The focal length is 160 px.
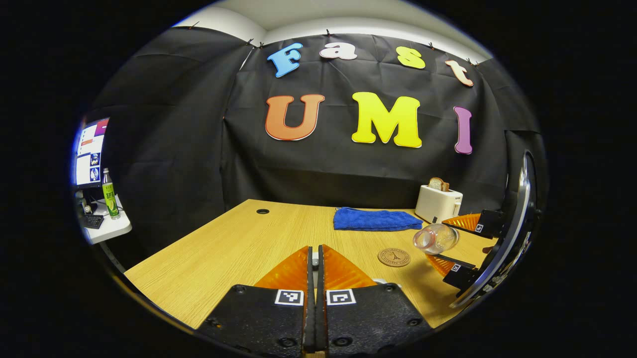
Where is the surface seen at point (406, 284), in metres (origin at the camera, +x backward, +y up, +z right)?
(-0.221, -0.237, 0.184)

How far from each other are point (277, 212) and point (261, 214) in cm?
6.8

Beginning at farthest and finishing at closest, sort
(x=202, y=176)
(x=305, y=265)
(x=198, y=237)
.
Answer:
(x=202, y=176) > (x=198, y=237) > (x=305, y=265)

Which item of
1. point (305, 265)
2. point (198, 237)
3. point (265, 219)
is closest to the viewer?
point (305, 265)

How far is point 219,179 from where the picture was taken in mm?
761

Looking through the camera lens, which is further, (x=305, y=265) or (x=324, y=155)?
(x=324, y=155)

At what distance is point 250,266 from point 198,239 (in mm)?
190

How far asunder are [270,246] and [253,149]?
0.569 metres

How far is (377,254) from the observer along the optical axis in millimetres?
352

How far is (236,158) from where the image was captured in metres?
0.780

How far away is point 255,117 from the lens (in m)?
0.735

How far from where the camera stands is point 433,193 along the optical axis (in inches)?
19.61

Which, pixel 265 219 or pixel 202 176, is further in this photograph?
pixel 202 176

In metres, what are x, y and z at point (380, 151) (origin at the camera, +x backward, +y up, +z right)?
(-0.647, 0.155, 0.278)

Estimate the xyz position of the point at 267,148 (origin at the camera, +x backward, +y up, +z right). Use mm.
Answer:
(-739, 190, -243)

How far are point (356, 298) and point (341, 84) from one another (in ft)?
2.901

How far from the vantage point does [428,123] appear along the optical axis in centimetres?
57.3

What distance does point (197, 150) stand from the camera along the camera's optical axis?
61.3 cm

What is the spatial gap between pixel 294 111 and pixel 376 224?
69.1 centimetres

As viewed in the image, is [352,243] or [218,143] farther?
[218,143]

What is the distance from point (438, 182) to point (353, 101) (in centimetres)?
56.5

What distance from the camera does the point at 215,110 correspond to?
0.651 meters

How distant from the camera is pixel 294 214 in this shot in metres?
0.614
